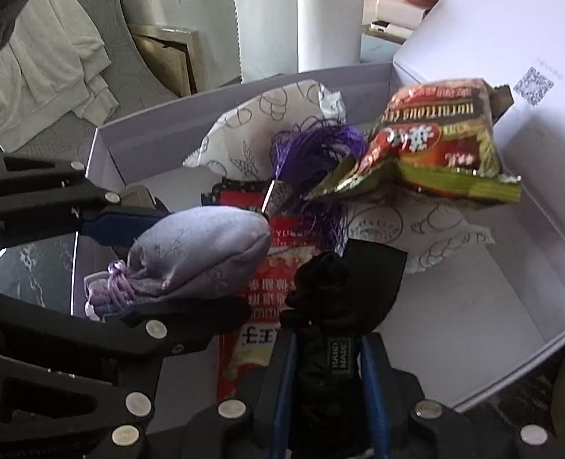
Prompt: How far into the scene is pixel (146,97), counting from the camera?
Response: 80.9 centimetres.

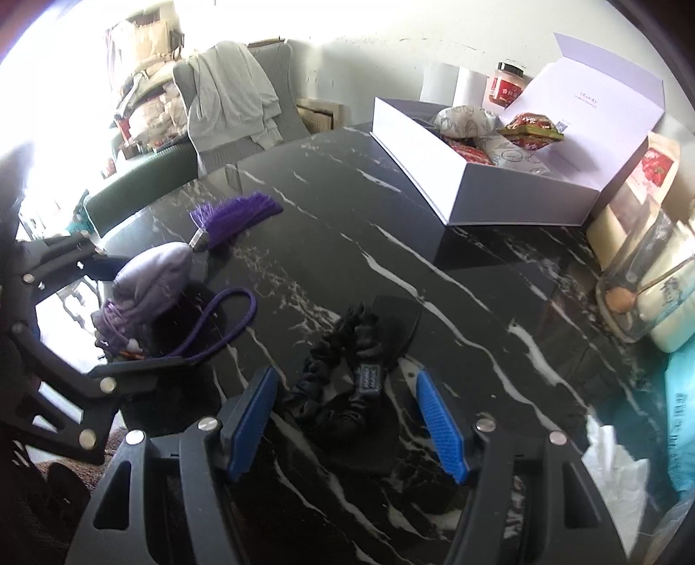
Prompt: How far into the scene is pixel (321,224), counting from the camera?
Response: 19.9 centimetres.

